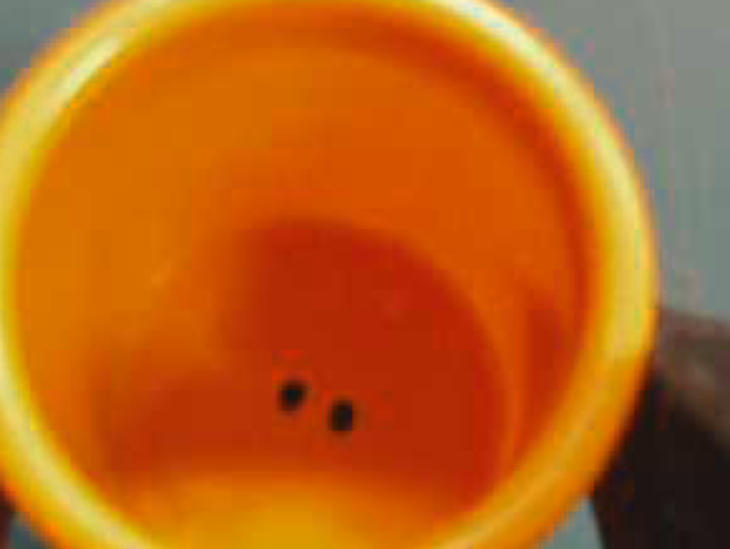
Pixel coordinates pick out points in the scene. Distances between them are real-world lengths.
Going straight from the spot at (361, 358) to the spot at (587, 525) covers 3.5 cm.
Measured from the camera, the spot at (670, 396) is 13.5 cm away.
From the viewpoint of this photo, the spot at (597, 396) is 12.9 cm away.
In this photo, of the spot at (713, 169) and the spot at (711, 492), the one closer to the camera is the spot at (711, 492).
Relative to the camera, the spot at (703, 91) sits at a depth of 19.6 cm.
